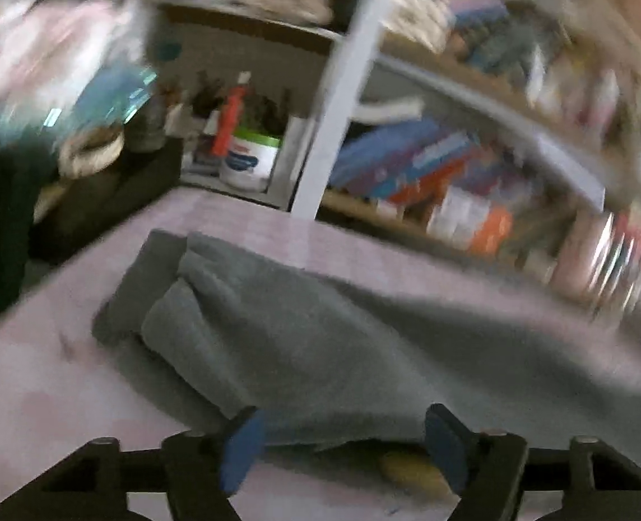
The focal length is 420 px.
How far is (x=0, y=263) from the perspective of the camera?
0.308m

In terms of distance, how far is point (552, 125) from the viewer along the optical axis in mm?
649

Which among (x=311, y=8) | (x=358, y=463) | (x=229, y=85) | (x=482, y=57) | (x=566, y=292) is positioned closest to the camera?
(x=358, y=463)

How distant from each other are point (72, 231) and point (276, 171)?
41.3 centimetres

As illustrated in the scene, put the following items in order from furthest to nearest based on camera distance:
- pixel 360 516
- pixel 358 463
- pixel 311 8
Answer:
1. pixel 311 8
2. pixel 358 463
3. pixel 360 516

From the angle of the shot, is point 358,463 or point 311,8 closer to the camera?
point 358,463

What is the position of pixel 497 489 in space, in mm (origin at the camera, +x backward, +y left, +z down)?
(-65, -33, 42)

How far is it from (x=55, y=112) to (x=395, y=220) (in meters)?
0.540

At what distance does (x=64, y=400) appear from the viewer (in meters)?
0.175

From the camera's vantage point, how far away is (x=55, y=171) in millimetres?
410

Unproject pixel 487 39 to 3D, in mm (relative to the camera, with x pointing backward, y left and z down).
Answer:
(-643, -291, -412)

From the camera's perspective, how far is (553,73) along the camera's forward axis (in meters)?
0.667

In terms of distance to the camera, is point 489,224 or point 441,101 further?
point 441,101

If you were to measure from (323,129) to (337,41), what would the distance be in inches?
6.74

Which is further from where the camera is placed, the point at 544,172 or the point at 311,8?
the point at 544,172

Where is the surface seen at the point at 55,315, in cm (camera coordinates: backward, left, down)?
(-23.3, 17.3, 3.0)

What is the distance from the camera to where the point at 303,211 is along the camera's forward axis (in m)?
0.654

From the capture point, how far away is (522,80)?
0.655 m

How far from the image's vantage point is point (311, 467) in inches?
7.63

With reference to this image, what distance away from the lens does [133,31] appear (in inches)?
25.28

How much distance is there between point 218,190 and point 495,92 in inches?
19.75

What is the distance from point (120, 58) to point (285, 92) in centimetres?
38.4

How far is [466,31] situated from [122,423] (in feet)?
2.480
